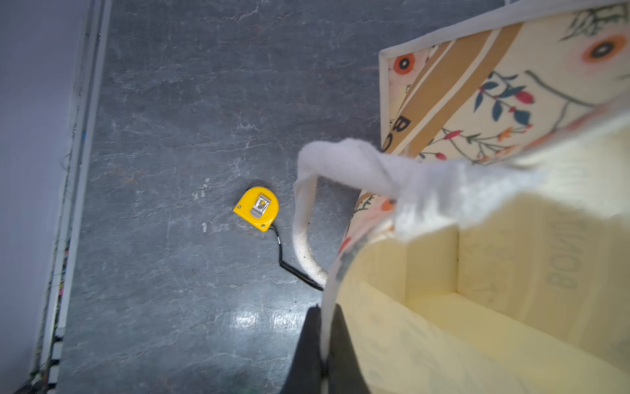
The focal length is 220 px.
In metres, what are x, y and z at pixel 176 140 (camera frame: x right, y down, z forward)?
(-0.222, -0.078, 0.345)

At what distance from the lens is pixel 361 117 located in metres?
0.39

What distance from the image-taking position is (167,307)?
12.85 inches

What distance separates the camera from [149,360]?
1.043 feet

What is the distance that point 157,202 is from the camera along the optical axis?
33.5 cm

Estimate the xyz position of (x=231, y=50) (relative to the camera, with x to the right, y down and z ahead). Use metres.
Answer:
(-0.146, -0.223, 0.368)

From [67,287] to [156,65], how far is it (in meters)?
0.33

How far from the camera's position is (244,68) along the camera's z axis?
0.37 m

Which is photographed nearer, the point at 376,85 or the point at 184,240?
the point at 184,240

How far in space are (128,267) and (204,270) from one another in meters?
0.11

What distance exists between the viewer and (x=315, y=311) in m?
0.08

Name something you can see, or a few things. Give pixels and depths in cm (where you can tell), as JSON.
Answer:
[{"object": "white rope handle", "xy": [304, 231]}, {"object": "yellow tape measure", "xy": [256, 208], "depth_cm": 33.1}]

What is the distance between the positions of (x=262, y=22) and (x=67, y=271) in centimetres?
46.3

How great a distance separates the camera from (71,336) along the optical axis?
307mm

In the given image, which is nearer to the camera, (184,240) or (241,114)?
(184,240)

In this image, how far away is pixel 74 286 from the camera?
0.31 metres

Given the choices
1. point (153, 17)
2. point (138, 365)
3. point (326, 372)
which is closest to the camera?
point (326, 372)

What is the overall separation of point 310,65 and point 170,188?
0.30 meters
